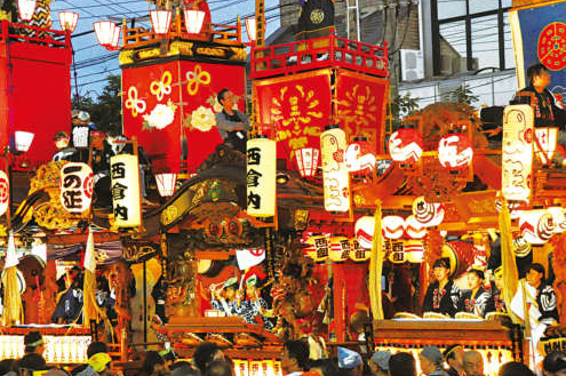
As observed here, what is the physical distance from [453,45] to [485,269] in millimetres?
14602

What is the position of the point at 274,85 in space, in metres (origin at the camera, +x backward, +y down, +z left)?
(-23.52, -2.14, 0.17)

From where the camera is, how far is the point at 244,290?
22270 mm

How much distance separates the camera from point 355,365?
29.3 feet

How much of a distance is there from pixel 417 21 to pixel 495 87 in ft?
12.7

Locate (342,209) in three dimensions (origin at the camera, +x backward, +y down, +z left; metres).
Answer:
(-16.49, 0.32, -0.87)

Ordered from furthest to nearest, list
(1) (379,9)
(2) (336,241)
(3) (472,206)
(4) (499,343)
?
(1) (379,9)
(2) (336,241)
(3) (472,206)
(4) (499,343)

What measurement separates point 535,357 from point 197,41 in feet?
46.6

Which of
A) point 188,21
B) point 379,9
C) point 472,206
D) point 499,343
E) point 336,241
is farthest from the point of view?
point 379,9

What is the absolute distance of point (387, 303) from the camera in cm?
2141

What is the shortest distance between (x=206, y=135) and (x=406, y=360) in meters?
17.8

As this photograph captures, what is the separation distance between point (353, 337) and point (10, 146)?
1212cm

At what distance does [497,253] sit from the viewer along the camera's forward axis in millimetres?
19146

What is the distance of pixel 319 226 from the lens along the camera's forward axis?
58.4 ft

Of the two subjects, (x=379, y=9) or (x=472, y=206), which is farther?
(x=379, y=9)

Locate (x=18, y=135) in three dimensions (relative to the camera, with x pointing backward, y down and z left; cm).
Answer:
(-2507, -117, 588)

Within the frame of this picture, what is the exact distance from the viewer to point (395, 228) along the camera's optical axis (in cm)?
1839

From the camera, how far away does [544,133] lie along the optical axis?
607 inches

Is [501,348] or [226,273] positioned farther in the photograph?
[226,273]

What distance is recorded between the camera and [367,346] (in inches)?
587

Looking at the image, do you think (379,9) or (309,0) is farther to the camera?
(379,9)

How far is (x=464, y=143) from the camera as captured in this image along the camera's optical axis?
1535cm

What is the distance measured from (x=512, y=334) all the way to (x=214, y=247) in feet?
21.0
